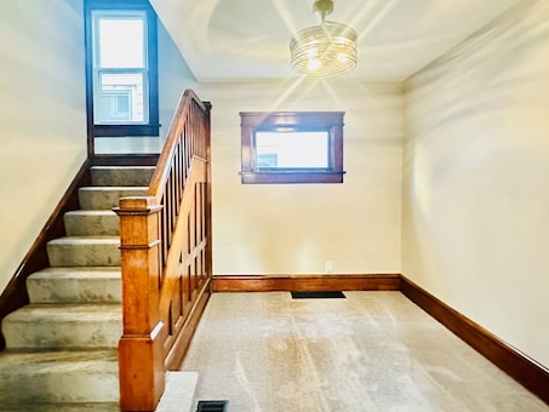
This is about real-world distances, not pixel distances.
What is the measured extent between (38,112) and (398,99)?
151 inches

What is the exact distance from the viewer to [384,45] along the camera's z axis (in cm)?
316

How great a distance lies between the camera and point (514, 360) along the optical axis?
255cm

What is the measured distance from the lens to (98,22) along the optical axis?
4.08m

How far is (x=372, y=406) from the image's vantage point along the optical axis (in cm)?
222

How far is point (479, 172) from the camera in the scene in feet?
9.66

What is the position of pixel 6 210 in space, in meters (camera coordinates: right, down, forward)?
(-1.79, 0.03, 2.28)

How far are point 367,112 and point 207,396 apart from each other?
356cm

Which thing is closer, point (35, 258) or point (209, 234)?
point (35, 258)

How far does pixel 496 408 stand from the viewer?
224cm

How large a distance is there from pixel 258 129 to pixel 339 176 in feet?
3.83

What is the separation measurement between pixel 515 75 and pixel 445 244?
5.30 ft

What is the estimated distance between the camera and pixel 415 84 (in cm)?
404

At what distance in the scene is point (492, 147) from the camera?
9.07ft

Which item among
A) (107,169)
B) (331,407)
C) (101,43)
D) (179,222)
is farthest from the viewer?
(101,43)

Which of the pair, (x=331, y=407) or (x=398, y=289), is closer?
(x=331, y=407)

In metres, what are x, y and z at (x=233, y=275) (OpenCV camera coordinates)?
(-0.52, 0.86, 4.39)

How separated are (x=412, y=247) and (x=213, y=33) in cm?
315

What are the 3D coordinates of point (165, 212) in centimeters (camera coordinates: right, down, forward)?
(-73, 4, 232)

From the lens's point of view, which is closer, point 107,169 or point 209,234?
point 107,169

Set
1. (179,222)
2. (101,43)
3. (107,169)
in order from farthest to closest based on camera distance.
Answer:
1. (101,43)
2. (107,169)
3. (179,222)

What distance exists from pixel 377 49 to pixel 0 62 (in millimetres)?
2976

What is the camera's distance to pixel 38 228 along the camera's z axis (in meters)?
2.64
